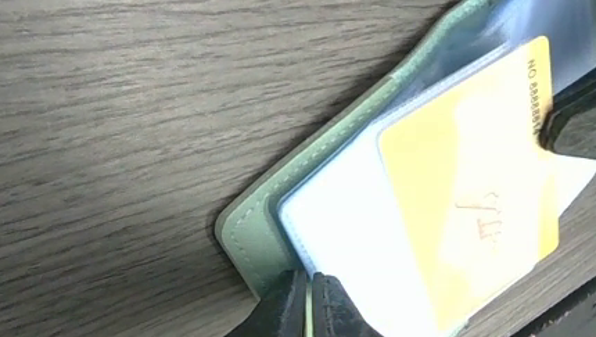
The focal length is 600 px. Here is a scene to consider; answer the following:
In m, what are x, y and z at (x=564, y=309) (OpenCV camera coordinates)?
(0.131, 0.070, 0.286)

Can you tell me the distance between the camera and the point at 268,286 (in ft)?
0.474

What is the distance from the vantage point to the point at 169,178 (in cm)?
12.3

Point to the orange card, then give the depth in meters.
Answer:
(470, 200), 0.174 meters

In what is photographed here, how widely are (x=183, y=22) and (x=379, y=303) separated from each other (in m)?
0.093

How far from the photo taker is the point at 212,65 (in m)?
0.123

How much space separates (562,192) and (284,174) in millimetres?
117

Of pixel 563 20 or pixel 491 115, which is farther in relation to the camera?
pixel 563 20

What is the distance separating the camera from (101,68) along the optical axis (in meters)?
0.109

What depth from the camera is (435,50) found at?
6.26 inches

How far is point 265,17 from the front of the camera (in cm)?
12.8

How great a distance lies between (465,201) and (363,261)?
0.124 feet

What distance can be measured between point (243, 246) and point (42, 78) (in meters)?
0.057

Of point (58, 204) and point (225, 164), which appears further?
point (225, 164)

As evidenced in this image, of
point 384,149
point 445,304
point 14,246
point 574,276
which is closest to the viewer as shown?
point 14,246

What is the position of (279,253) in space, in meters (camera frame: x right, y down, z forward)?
(-0.004, 0.021, 0.144)

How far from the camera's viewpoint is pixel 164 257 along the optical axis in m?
0.127

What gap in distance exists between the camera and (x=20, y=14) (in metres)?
0.098
